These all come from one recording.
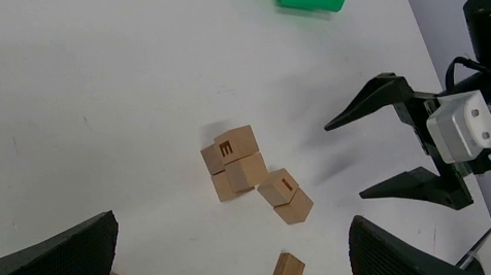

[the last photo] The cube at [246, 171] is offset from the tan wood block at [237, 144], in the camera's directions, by 0.8 centimeters to the right, 2.6 centimeters down and 0.1 centimeters back.
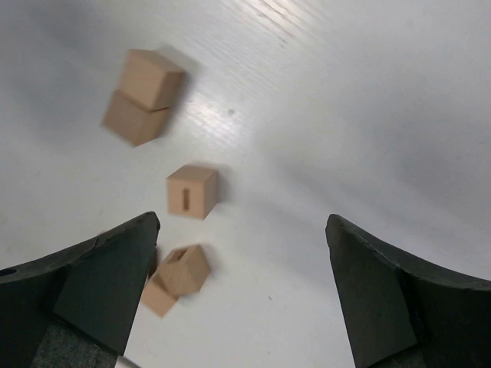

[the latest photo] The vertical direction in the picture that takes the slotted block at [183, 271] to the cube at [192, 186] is up.
